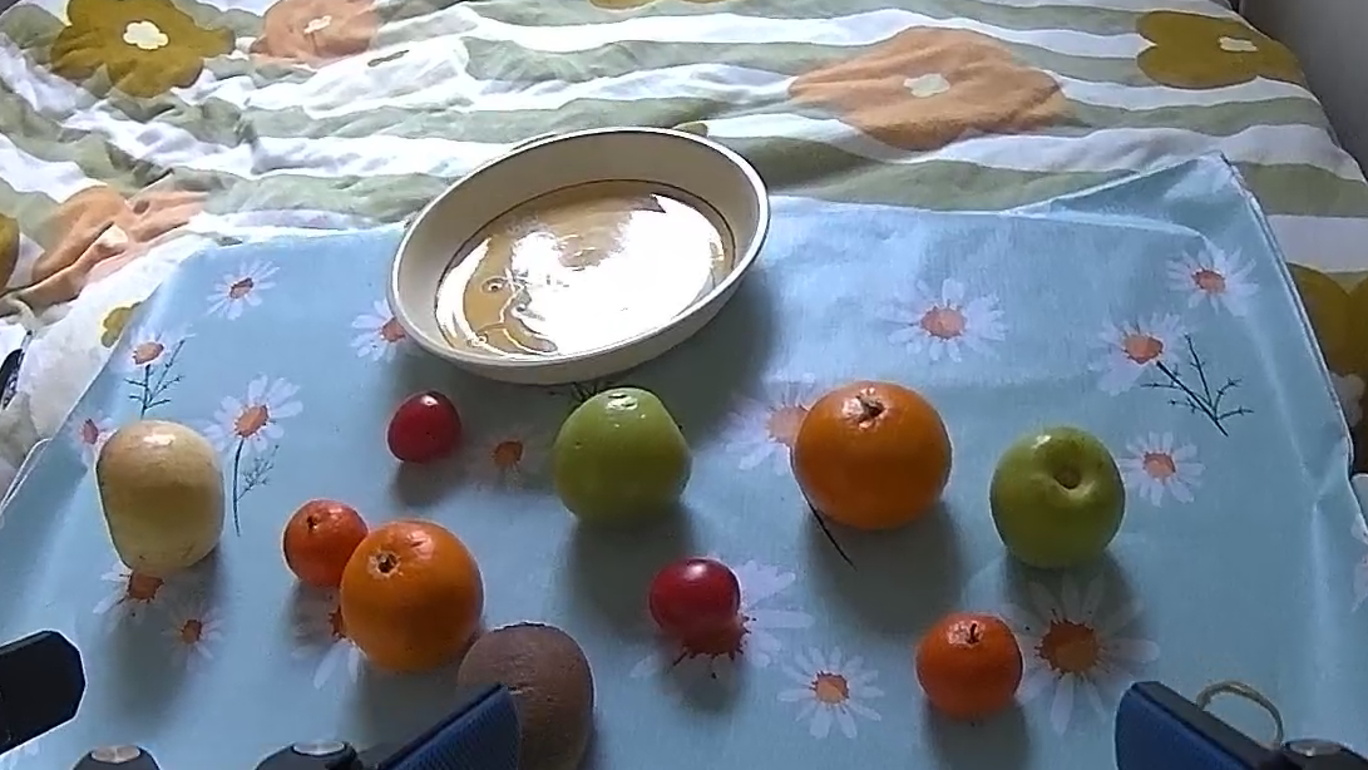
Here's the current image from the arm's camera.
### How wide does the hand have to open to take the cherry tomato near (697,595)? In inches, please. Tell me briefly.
Just about 1.3 inches.

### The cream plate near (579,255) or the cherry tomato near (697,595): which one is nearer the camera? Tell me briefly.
It's the cherry tomato.

